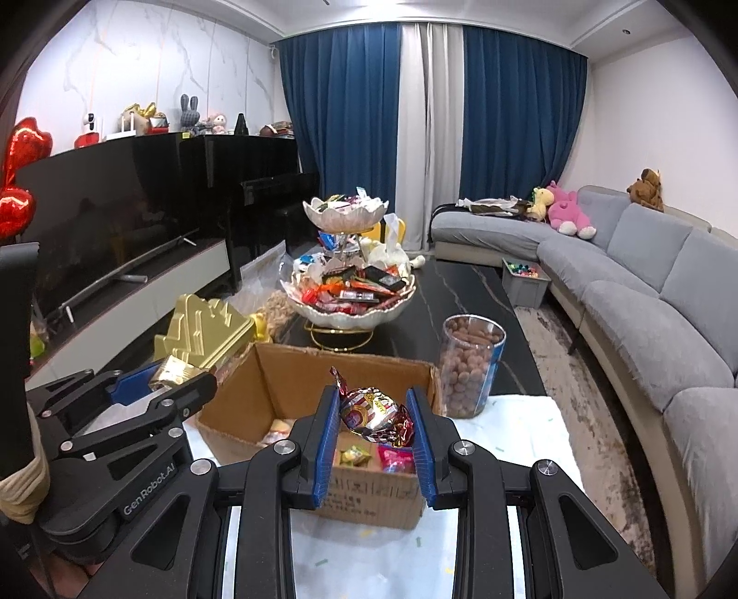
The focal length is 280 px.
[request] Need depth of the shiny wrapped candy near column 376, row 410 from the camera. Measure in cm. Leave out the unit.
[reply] 11.1
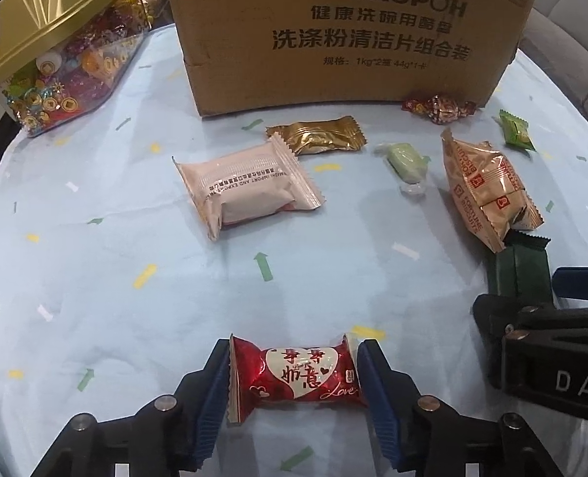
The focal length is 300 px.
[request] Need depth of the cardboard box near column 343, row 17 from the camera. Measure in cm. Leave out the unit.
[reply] 13.5
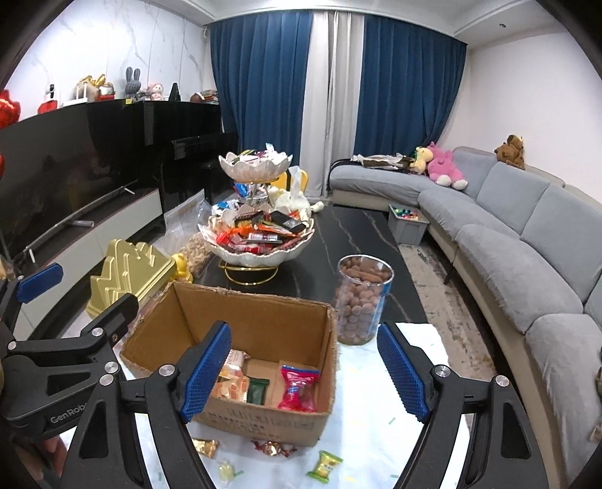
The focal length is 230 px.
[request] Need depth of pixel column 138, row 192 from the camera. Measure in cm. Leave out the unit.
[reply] 134.3
